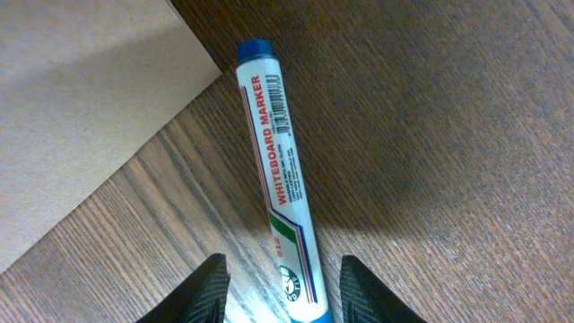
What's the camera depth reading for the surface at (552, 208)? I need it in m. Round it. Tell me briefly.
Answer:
The camera depth at the surface at (552, 208) is 0.11m.
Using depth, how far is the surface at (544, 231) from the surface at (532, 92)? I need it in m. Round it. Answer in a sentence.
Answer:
In the real scene, the surface at (544, 231) and the surface at (532, 92) are separated by 0.05m, point to point.
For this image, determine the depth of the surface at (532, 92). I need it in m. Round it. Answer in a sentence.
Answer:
The estimated depth of the surface at (532, 92) from the camera is 0.11m.
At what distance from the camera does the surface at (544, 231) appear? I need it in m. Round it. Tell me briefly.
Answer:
The surface at (544, 231) sits 0.11m from the camera.
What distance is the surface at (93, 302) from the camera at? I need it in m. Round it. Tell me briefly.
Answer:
The camera depth at the surface at (93, 302) is 0.12m.
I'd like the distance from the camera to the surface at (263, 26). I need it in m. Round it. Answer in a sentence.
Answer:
The range from the camera to the surface at (263, 26) is 0.11m.
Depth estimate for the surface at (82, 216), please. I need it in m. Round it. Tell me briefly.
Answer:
The surface at (82, 216) appears at a camera distance of 0.12m.
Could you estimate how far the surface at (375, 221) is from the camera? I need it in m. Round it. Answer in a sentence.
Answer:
The camera sees the surface at (375, 221) at a depth of 0.12m.
